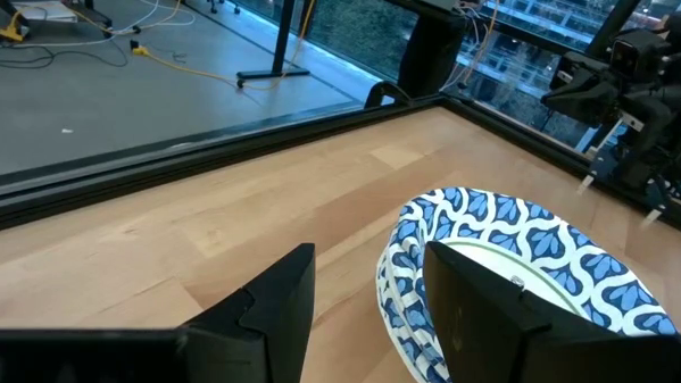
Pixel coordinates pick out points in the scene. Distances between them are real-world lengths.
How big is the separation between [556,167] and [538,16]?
2.71 meters

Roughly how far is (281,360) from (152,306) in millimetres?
212

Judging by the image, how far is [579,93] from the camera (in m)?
0.52

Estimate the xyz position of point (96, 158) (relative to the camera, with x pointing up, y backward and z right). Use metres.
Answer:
(0.138, -1.518, -1.022)

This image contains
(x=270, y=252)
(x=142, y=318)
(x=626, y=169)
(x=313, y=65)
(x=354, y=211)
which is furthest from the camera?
(x=313, y=65)

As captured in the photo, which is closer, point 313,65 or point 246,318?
point 246,318

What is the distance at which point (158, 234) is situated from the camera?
292 millimetres

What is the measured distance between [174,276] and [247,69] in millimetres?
2654

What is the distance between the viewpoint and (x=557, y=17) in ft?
9.00

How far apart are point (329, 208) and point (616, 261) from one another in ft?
0.82

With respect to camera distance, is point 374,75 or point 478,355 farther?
point 374,75

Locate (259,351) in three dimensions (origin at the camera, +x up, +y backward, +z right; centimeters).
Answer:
(-2.5, -5.6, -1.3)

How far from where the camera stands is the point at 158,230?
11.68 inches

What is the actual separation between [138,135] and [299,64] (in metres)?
1.70

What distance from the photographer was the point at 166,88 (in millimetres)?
2189

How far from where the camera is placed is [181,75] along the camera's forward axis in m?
2.38

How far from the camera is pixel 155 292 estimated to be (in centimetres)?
25.0

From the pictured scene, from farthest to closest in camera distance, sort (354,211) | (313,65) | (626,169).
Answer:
(313,65) → (626,169) → (354,211)

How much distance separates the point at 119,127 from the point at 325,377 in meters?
1.89

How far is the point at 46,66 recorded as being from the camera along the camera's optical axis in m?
2.01

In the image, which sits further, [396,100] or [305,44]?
[305,44]

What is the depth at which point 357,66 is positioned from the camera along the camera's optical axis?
11.021 ft

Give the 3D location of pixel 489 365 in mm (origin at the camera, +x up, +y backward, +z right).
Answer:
(-33, -69, 28)
